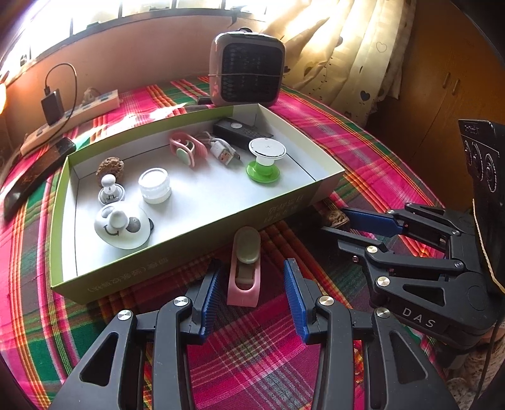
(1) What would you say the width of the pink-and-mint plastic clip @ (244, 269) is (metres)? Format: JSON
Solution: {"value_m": 0.017}
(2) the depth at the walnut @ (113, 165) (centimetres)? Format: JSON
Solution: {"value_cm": 13.6}
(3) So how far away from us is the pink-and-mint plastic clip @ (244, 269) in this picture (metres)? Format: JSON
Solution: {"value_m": 0.111}
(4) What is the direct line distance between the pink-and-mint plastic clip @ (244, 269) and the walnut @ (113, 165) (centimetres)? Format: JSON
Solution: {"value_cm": 14.2}
